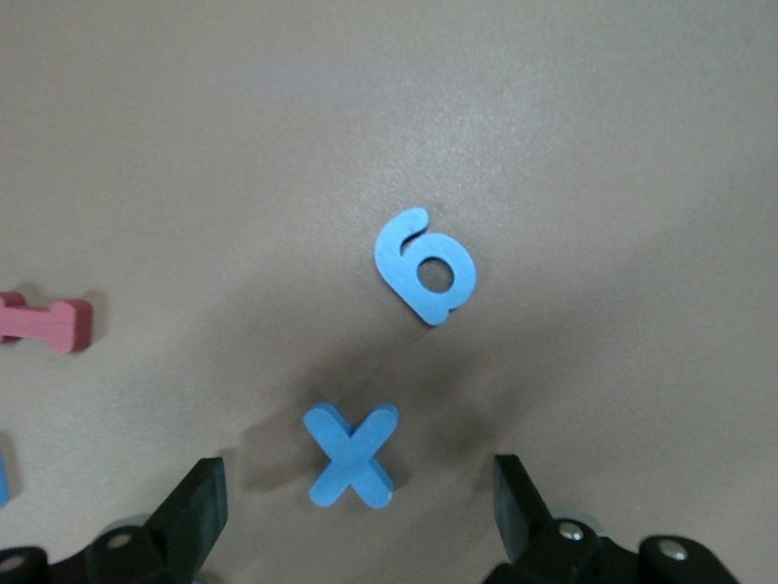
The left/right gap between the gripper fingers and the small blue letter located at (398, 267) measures 13 mm right.
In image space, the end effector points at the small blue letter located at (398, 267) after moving up.
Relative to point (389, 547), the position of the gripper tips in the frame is higher.
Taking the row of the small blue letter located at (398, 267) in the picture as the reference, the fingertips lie below it.
